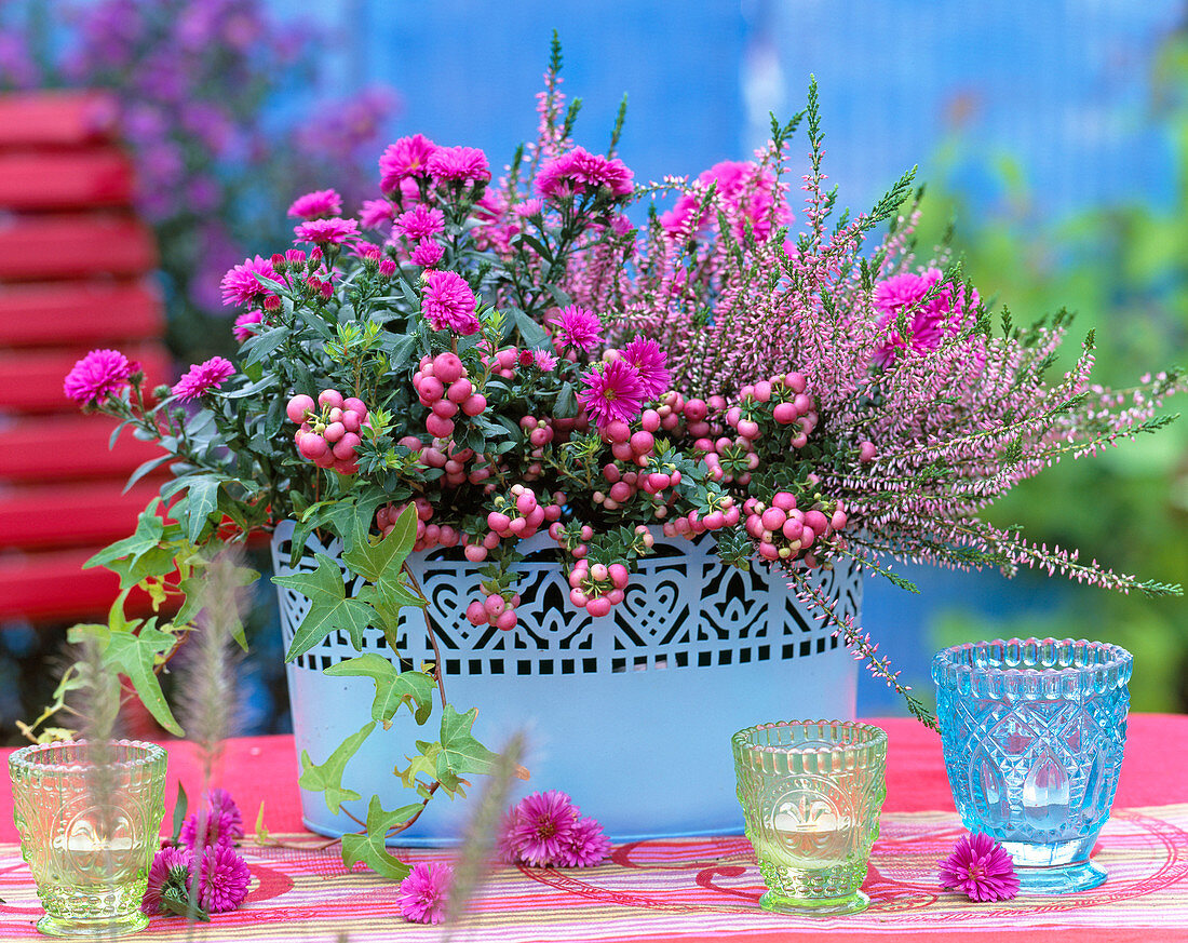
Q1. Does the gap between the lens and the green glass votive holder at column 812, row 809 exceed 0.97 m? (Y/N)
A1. N

